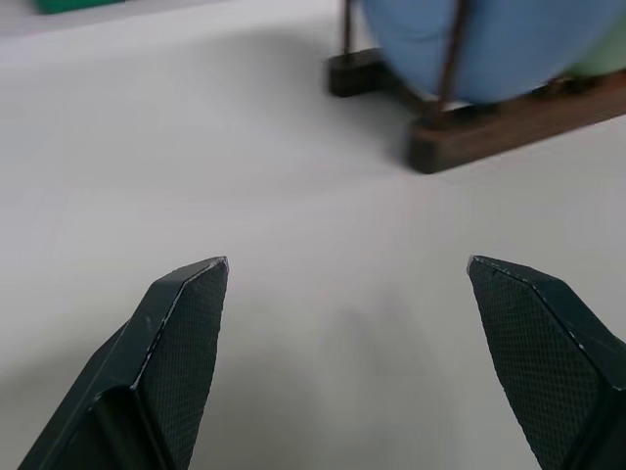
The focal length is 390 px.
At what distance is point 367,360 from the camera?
0.12 metres

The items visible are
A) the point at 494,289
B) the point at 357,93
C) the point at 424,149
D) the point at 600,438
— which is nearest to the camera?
the point at 600,438

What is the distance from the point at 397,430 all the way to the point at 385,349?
2.6 cm

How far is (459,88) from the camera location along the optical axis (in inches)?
7.09

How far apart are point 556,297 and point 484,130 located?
0.472 ft

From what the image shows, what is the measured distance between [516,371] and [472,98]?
0.479 ft

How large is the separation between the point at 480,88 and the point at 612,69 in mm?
90

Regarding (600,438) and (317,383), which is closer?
(600,438)

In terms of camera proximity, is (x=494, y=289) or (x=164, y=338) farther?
(x=494, y=289)

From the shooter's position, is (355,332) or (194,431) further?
(355,332)

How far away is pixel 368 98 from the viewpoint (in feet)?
0.83

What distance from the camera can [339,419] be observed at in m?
0.10

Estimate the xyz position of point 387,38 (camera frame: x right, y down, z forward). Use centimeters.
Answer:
(4.0, -10.7, 20.7)

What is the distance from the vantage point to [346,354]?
0.12 meters

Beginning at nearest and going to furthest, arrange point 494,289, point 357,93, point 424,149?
point 494,289 < point 424,149 < point 357,93

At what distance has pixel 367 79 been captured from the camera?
0.827 ft

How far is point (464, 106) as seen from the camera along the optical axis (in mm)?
204

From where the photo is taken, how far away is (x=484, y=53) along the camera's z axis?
159 millimetres

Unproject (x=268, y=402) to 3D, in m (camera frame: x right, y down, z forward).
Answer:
(-0.012, 0.045, 0.104)

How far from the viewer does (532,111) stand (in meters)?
0.20

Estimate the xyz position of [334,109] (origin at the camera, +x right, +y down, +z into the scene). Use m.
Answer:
(0.013, -0.080, 0.243)

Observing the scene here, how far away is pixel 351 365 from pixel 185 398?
60 mm
